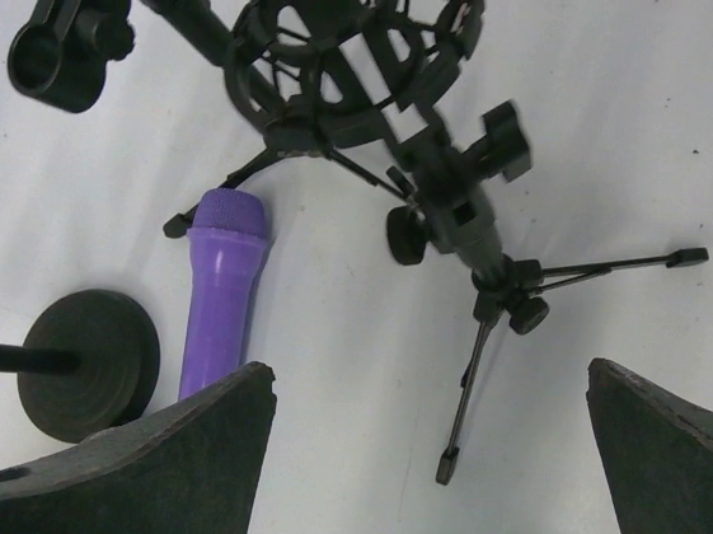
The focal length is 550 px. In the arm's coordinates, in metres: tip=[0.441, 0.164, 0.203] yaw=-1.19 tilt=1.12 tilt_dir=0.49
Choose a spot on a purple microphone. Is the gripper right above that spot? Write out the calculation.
Purple microphone: pixel (226, 234)
Spot straight below the gripper: (500, 402)
Error right in the image ≈ -0.161 m
Error up in the image ≈ 0.101 m
Image right, in the arm's axes = (cos(yaw), sin(yaw)) = (cos(-1.19), sin(-1.19)) = (0.372, -0.928)
Image up, in the arm's axes = (-sin(yaw), cos(yaw)) = (0.928, 0.372)
Move = error right · image right + error up · image up = -0.161 · (0.372, -0.928) + 0.101 · (0.928, 0.372) = (0.034, 0.187) m
Goal = tip + move = (0.441, 0.164) + (0.034, 0.187) = (0.475, 0.351) m
Distance to move = √(0.034² + 0.187²) = 0.190 m
Lined up (within 0.02 m)? 0.190 ≥ 0.02, so no
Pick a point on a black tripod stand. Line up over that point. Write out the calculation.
Black tripod stand: pixel (313, 121)
Spot straight below the gripper: (500, 402)
Error right in the image ≈ -0.038 m
Error up in the image ≈ 0.080 m
Image right, in the arm's axes = (cos(yaw), sin(yaw)) = (cos(-1.19), sin(-1.19)) = (0.372, -0.928)
Image up, in the arm's axes = (-sin(yaw), cos(yaw)) = (0.928, 0.372)
Move = error right · image right + error up · image up = -0.038 · (0.372, -0.928) + 0.080 · (0.928, 0.372) = (0.060, 0.065) m
Goal = tip + move = (0.441, 0.164) + (0.060, 0.065) = (0.501, 0.229) m
Distance to move = √(0.060² + 0.065²) = 0.088 m
Already lined up (within 0.02 m)? 0.088 ≥ 0.02, so no
